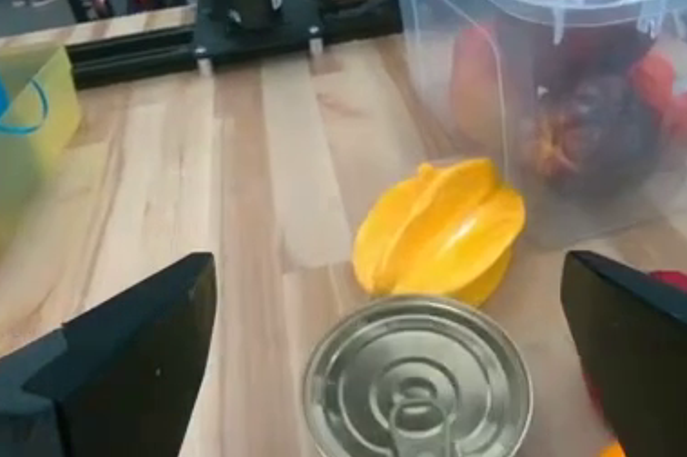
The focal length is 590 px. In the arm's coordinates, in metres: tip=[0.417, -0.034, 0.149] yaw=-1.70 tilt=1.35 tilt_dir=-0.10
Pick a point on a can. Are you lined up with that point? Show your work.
Can: pixel (417, 383)
Going straight down, the gripper lands: below the picture
Offset right in the picture ≈ 0.001 m
Offset up in the picture ≈ 0.059 m
Picture right, in the arm's axes = (cos(yaw), sin(yaw)) = (cos(-1.70), sin(-1.70)) = (-0.129, -0.992)
Picture up, in the arm's axes = (-sin(yaw), cos(yaw)) = (0.992, -0.129)
Move = offset right * picture right + offset up * picture up = 0.001 * (-0.129, -0.992) + 0.059 * (0.992, -0.129) = (0.058, -0.009) m
Goal = tip + move = (0.417, -0.034) + (0.058, -0.009) = (0.475, -0.043) m
Distance to move = sqrt(0.058^2 + (-0.009)^2) = 0.059 m
Lined up (within 0.02 m)? 0.059 >= 0.02, so no
